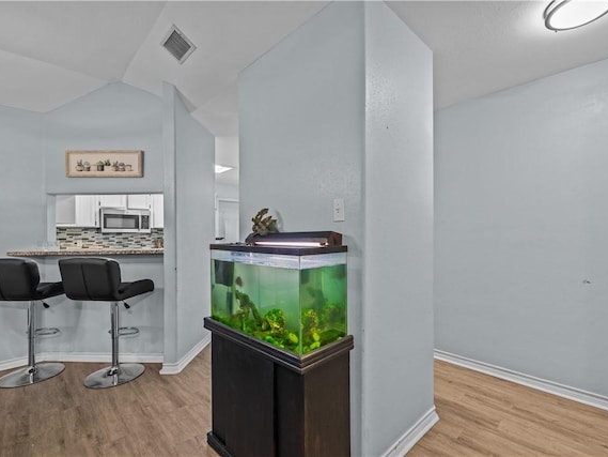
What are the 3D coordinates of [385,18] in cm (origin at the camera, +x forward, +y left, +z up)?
(160, -43, 109)

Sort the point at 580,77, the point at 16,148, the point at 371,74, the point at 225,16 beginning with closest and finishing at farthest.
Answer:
1. the point at 371,74
2. the point at 225,16
3. the point at 580,77
4. the point at 16,148

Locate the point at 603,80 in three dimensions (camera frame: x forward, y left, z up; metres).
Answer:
(2.11, -2.06, 1.02)

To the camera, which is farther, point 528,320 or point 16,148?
point 16,148

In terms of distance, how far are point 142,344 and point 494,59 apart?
12.3ft

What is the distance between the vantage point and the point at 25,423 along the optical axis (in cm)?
198

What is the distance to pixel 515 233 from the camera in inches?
97.9

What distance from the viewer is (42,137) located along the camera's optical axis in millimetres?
3060

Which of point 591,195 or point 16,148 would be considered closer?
point 591,195

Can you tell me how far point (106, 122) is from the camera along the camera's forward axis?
3.06 metres

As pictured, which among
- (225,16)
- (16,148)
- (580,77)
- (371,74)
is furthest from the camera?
(16,148)

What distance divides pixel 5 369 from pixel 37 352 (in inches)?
9.4

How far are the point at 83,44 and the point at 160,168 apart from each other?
1.09 m

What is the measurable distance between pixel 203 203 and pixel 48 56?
69.1 inches

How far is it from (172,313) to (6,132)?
233 cm

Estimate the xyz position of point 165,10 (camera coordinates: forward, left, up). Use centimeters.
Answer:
(193, 87, 137)

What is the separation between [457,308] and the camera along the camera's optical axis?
2.82m

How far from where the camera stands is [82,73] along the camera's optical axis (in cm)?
277

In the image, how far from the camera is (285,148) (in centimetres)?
191

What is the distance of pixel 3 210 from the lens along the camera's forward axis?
2.87m

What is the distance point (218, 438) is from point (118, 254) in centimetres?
187

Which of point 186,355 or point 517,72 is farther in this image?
point 186,355

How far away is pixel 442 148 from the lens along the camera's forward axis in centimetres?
291
